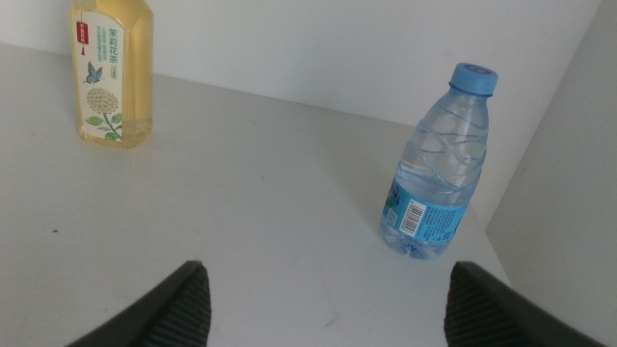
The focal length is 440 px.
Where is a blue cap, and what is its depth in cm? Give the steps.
Position in the image: (474, 78)
Edges: (453, 73), (496, 85)
Apparent size = sqrt((496 - 453)^2 + (85 - 73)^2) = 45 px
Physical size ≈ 3.1 cm
Depth = focal length * physical size / apparent size = 440 * 3.1 / 45 = 30.3 cm
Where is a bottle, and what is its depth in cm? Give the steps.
Position in the image: (444, 153)
Edges: (404, 254), (481, 66)
Apparent size = sqrt((481 - 404)^2 + (254 - 66)^2) = 203 px
Physical size ≈ 17.0 cm
Depth = focal length * physical size / apparent size = 440 * 17.0 / 203 = 36.8 cm
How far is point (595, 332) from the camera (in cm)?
48.1
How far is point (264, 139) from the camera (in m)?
0.528
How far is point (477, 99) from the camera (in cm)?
33.0
